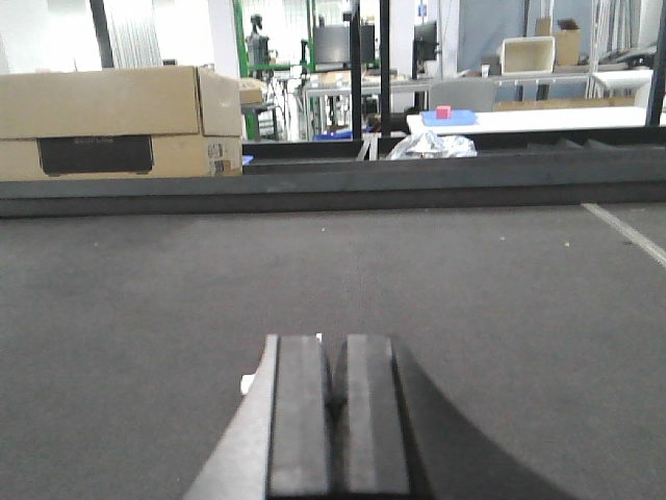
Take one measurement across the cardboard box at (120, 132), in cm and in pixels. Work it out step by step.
Real size ≈ 21.1 cm
Edges: (119, 70), (121, 177)
Size in pixels = √((121 − 119)² + (177 − 70)²) = 107 px
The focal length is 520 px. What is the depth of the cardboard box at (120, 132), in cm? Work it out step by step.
Distance from the camera = focal length × real size ÷ size in pixels = 520 × 21.1 ÷ 107 = 102.5 cm
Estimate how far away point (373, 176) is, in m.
0.983
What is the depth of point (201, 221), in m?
1.015
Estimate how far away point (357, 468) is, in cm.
7.8
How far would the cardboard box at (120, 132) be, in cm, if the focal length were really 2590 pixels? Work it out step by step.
Distance from the camera = focal length × real size ÷ size in pixels = 2590 × 21.1 ÷ 107 = 510.7 cm
